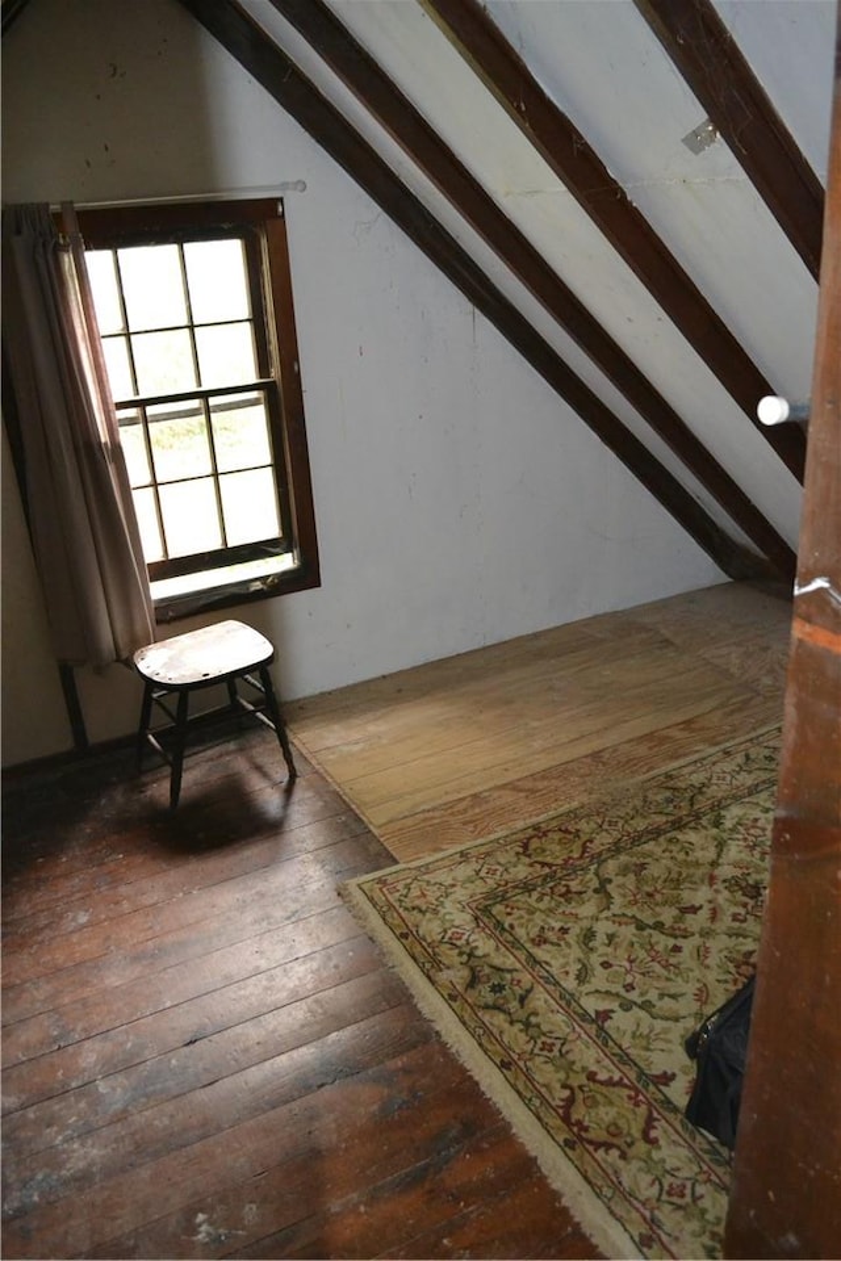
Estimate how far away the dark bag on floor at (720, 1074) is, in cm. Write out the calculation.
Edge pixels: (752, 975), (730, 1151)
Real span ≈ 36.4 cm
Apparent span = √((752 - 730)² + (1151 - 975)²) = 177 px
Focal length ≈ 970 px
Distance from the camera = focal length × real span / apparent span = 970 × 36.4 / 177 = 199.5 cm
